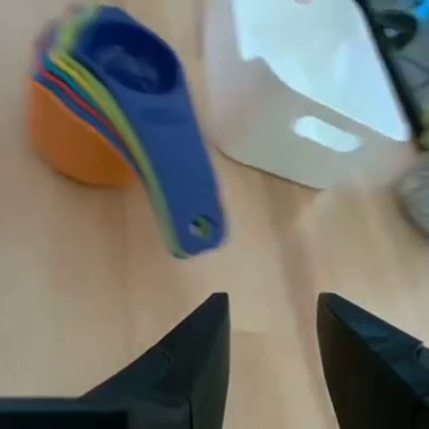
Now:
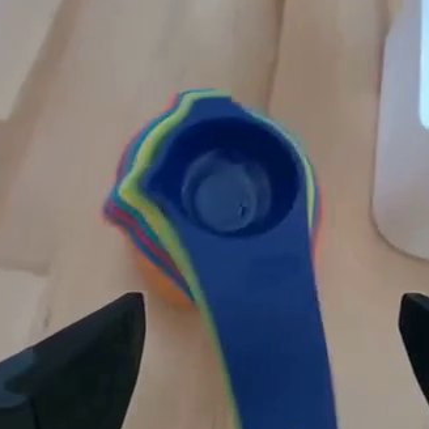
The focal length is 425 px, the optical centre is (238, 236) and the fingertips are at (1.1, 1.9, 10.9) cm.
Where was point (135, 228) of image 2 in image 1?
[64, 87]
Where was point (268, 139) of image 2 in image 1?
[154, 43]
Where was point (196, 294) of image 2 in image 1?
[126, 133]
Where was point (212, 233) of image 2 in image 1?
[130, 92]
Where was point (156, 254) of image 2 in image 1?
[85, 108]
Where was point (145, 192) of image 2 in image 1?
[76, 59]
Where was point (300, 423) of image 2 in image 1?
[202, 209]
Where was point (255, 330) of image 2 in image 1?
[170, 154]
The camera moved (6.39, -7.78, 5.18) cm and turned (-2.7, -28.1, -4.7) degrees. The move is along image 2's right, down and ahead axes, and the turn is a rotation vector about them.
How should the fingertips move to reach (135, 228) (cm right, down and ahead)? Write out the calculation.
Same point in image 1: (64, 87)
Lens distortion: small
Without the rotation = (64, 87) rotated by (2.7, 28.1, 4.7) degrees = (293, 70)
Shift in x = 293 - 135 = 158 px
Pixels from centre = 293 - 238 = 55 px
Depth = (focal length × move right - pixels from centre × move ahead) / shift = (425 × 6.39 - 55 × 5.18) / 158 = (2715.75 - 284.9) / 158 = 2430.85 / 158 = 15.4 cm
Right of the camera = (x - centre x) × depth / focal length = (135 - 238) × 15.4 / 425 = -3.7 cm
Down from the camera = (y - centre y) × depth / focal length = (228 - 236) × 15.4 / 425 = -0.3 cm
From the fingertips = (right, down, depth) - fingertips = (-3.7, -0.3, 15.4) - (1.1, 1.9, 10.9) = (-4.8, -2.2, 4.5) cm
Between the fingers? no
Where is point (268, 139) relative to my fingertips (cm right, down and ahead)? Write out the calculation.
Same point in image 1: (154, 43)
Lens distortion: small
Without the rotation = (154, 43) rotated by (2.7, 28.1, 4.7) degrees = (386, 13)
Shift in y = 13 - 139 = -126 px
Pixels from centre = 13 - 236 = -223 px
Depth = (focal length × move down - pixels from centre × move ahead) / shift = (425 × (-7.78) - (-223) × 5.18) / (-126) = (-3306.5 - (-1155.14)) / (-126) = -2151.36 / (-126) = 17.1 cm
Right of the camera = (x - centre x) × depth / focal length = (268 - 238) × 17.1 / 425 = 1.2 cm
Down from the camera = (y - centre y) × depth / focal length = (139 - 236) × 17.1 / 425 = -3.9 cm
From the fingertips = (right, down, depth) - fingertips = (1.2, -3.9, 17.1) - (1.1, 1.9, 10.9) = (0.1, -5.8, 6.2) cm
Between the fingers? no
